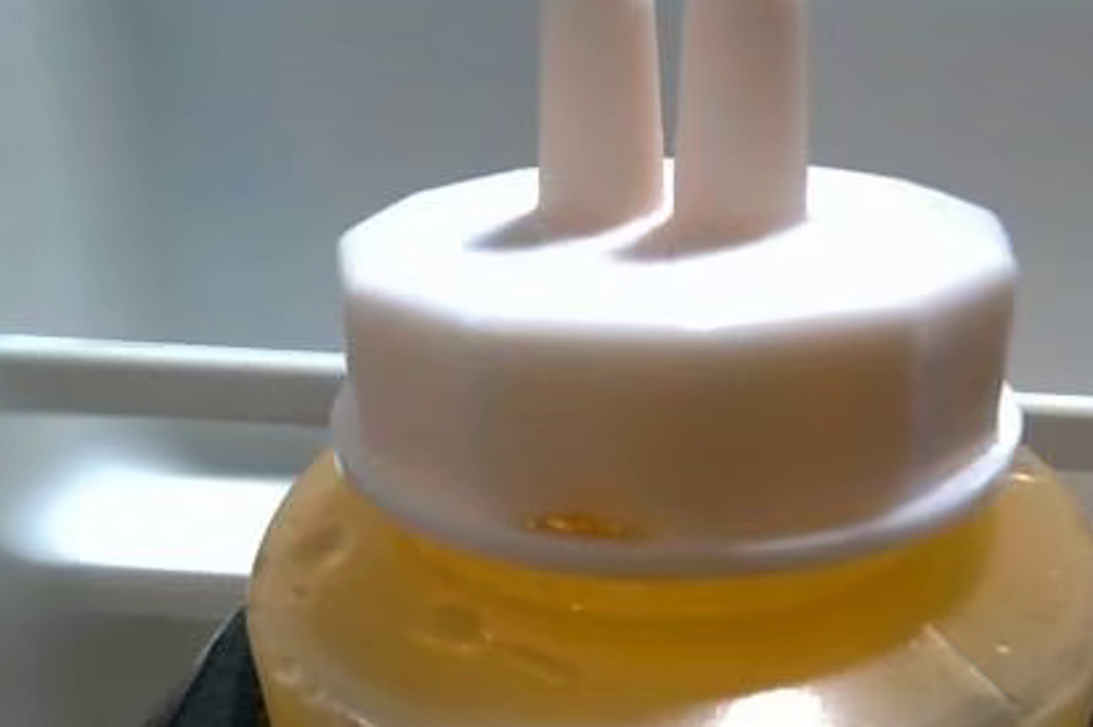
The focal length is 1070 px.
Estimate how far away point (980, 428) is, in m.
0.066
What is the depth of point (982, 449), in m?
0.063
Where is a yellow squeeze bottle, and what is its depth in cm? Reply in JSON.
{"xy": [680, 614], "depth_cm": 5.7}
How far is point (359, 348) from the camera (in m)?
0.061
